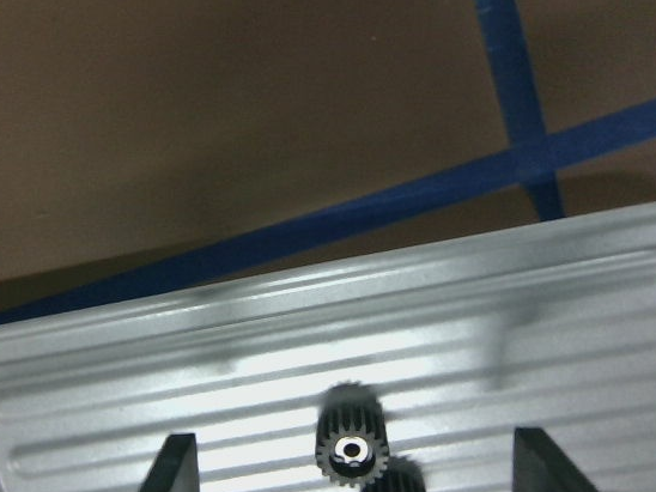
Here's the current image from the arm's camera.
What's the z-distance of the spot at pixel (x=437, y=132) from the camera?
154 mm

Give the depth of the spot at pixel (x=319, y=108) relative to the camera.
152 mm

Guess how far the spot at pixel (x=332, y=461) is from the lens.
166 mm

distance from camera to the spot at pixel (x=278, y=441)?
175 mm

